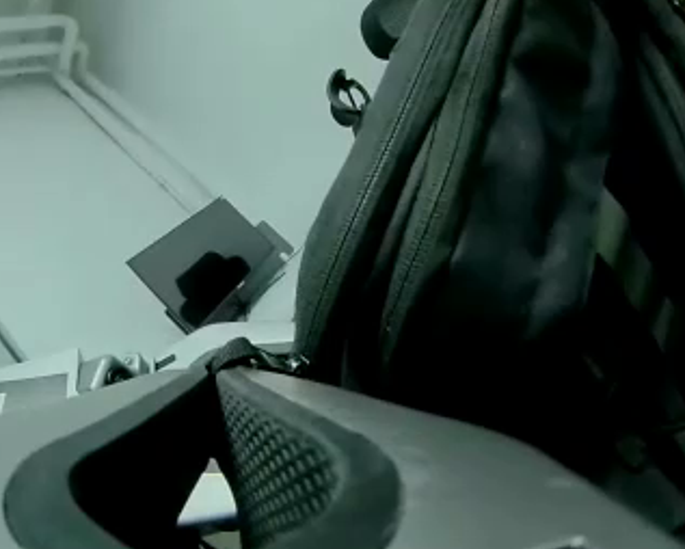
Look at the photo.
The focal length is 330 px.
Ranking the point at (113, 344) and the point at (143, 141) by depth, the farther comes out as the point at (143, 141).
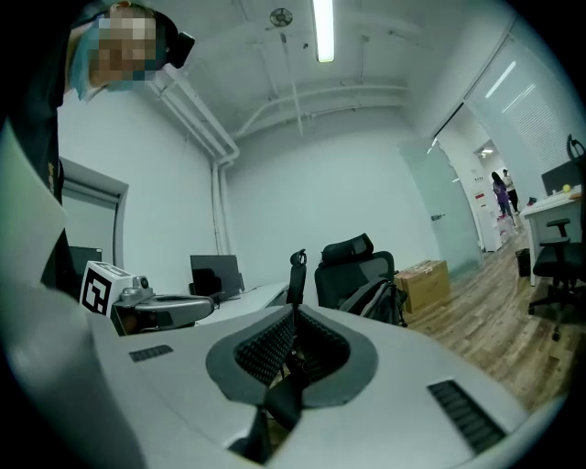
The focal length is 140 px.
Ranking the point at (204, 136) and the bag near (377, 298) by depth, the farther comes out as the point at (204, 136).
